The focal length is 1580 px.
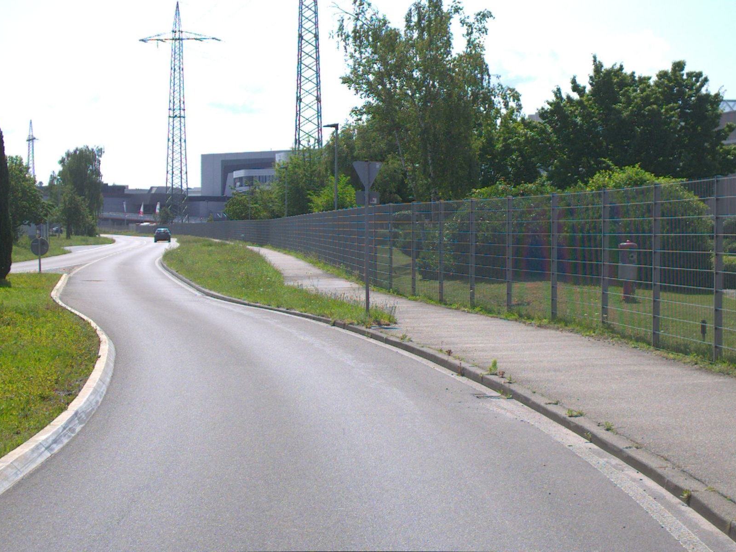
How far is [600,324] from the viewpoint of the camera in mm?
22900

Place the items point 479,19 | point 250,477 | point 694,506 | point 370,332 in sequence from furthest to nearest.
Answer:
point 479,19 > point 370,332 > point 250,477 > point 694,506

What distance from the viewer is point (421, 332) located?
952 inches

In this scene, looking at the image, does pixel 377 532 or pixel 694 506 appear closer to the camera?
pixel 377 532

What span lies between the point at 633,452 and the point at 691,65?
188ft

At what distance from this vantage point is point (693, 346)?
18701 millimetres

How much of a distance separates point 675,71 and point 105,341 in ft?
166

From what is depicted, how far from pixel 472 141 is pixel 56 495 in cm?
3972

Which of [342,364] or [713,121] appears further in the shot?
[713,121]

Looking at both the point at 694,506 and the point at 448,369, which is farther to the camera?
the point at 448,369

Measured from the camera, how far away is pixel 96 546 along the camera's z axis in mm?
7946

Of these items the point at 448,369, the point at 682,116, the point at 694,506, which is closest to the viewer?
the point at 694,506

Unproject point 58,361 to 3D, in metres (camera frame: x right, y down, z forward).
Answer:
(-3.39, 0.93, 17.24)

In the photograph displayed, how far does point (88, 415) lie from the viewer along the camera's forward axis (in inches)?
509

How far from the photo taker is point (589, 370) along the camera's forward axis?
17632mm

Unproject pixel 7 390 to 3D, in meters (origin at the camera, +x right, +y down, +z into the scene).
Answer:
(-3.26, 1.03, 14.23)

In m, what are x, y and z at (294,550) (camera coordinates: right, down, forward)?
(-0.38, 1.39, 8.02)

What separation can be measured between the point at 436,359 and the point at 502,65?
94.0 feet

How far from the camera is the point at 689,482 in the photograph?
9.89 m

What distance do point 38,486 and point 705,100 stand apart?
59.0m

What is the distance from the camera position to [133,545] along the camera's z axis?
795cm

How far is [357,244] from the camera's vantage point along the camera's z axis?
4904cm

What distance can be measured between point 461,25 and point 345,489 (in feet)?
136
